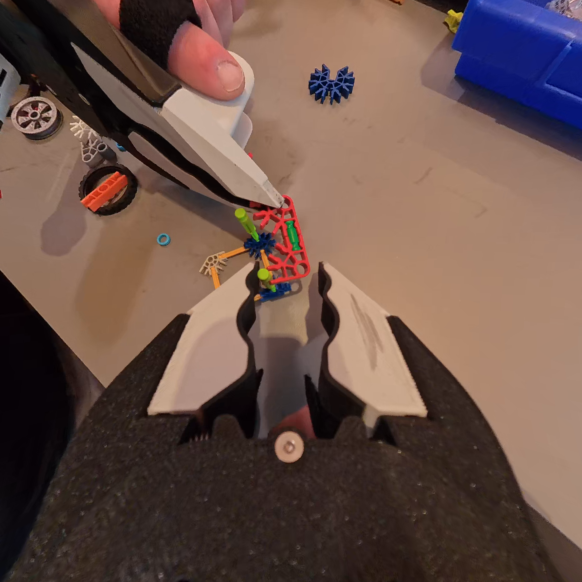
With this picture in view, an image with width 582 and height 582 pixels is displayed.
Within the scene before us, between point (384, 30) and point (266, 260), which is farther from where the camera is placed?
point (384, 30)

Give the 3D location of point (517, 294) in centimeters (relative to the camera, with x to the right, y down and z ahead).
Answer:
(14.7, 0.2, 15.8)

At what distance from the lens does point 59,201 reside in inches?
8.03

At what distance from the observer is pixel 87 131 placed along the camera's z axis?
0.700 feet

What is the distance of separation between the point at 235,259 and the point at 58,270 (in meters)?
0.14

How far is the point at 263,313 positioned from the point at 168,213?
112mm

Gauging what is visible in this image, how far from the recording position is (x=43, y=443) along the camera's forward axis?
0.864 feet

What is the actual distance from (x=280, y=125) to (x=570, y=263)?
0.23 m

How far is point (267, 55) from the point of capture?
0.22 m

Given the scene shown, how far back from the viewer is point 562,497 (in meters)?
0.13

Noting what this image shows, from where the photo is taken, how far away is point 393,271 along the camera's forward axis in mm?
169

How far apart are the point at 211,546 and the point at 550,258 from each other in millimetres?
230

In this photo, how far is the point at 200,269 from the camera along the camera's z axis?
0.18 metres

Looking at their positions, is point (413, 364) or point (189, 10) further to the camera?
point (189, 10)

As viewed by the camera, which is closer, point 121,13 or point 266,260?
point 121,13

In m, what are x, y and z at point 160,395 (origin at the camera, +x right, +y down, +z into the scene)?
(-0.035, 0.028, 0.065)

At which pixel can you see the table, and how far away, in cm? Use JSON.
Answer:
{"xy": [409, 220], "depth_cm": 17.6}

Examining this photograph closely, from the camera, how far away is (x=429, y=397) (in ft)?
0.22
